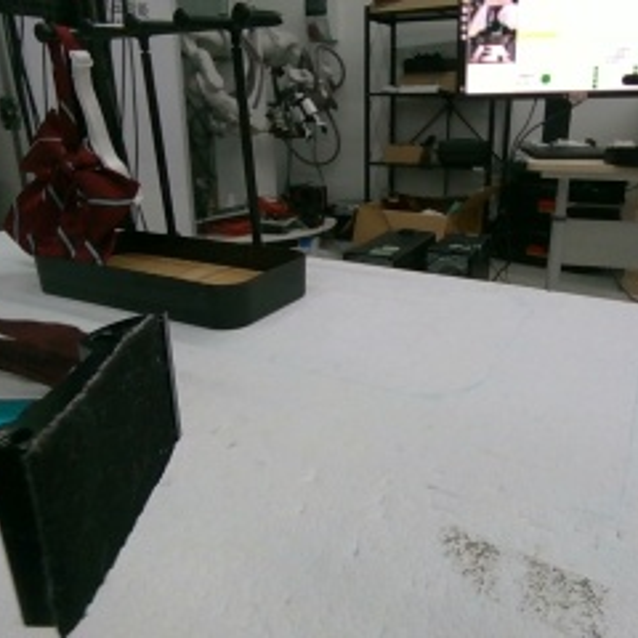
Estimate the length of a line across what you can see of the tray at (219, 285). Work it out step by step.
Real size ≈ 19.8 cm
Edge pixels: (37, 264), (302, 294)
Size in the image = √((302 − 37)² + (294 − 264)²) = 267 px
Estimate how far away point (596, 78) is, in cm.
158.2
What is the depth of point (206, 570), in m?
0.179
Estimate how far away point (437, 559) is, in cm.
18.3
